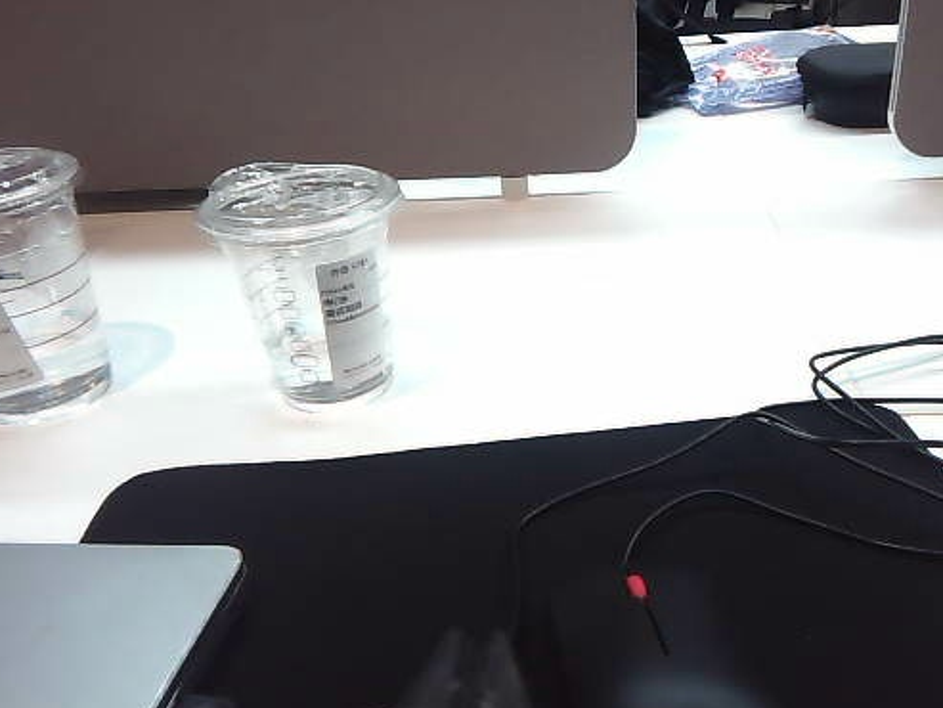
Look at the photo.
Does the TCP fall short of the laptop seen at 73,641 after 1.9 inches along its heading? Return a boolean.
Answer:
True
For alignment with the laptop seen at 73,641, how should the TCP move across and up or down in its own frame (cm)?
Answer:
Left 14.9 centimetres, then down 14.8 centimetres
